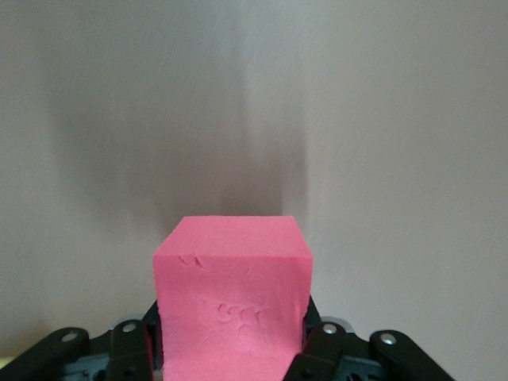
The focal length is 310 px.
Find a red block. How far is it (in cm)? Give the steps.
Location: (233, 275)
Opposite edges: (157, 298), (308, 298)
Apparent size = 308 - 157 = 151 px
Real size ≈ 5.8 cm
Depth = focal length · real size / apparent size = 310 · 5.8 / 151 = 11.9 cm
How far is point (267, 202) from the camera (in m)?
0.191
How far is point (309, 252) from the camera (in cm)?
12.0
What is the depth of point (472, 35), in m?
0.183
